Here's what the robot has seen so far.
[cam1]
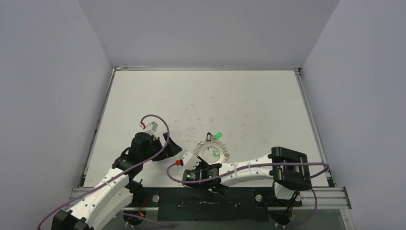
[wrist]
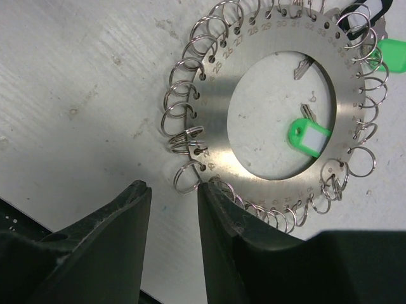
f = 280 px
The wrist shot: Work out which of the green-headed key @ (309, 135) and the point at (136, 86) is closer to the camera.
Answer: The point at (136, 86).
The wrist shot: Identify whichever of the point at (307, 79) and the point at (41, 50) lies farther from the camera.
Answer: The point at (307, 79).
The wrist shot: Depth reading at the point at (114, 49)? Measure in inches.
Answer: Approximately 5.6 inches.
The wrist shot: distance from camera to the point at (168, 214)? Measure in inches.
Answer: Approximately 7.0 inches.
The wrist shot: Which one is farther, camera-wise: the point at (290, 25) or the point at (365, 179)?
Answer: The point at (365, 179).
